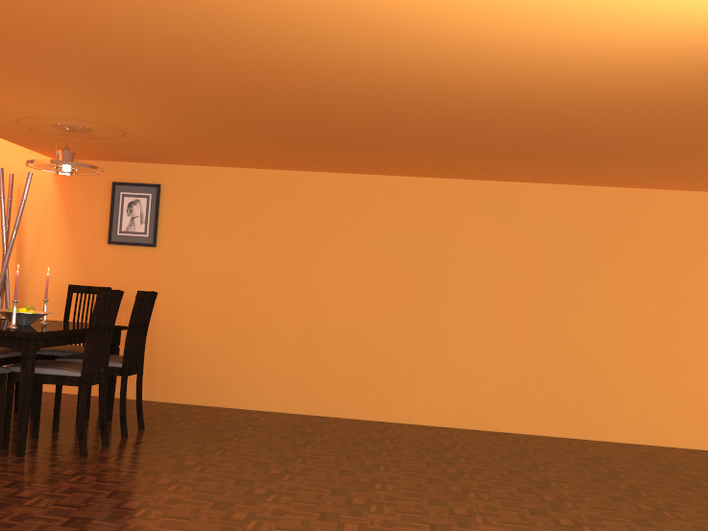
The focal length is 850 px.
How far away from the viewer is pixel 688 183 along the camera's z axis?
5.54 meters

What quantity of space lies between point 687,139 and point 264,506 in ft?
8.64

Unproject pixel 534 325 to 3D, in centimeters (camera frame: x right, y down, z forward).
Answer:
(123, 41, 588)

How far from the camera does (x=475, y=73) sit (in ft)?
10.6

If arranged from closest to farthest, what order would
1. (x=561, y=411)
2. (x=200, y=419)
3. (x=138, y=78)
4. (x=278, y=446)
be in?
(x=138, y=78)
(x=278, y=446)
(x=200, y=419)
(x=561, y=411)

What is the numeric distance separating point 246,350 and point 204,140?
1676 millimetres

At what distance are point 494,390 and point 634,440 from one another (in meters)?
0.97

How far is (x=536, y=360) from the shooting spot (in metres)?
5.87

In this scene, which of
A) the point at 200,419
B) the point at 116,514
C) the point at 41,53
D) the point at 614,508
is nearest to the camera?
the point at 116,514

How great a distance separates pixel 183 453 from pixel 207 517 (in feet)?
3.86

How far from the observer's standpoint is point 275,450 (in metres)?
4.53

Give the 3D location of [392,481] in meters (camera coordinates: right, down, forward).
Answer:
(0.18, 1.01, 4.00)

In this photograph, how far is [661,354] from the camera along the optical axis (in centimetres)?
581

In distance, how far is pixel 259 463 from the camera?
4.17 metres

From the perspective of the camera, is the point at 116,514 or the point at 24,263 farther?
the point at 24,263

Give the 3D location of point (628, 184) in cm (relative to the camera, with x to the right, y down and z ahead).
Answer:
(181, -53, 574)

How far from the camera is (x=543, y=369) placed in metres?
5.86

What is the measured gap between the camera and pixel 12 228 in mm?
6179

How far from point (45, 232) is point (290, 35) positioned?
12.9 ft

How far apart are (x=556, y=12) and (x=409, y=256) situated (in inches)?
139

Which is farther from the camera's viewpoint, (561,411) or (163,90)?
(561,411)

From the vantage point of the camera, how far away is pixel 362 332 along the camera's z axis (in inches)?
235

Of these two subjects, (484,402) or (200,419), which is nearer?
(200,419)
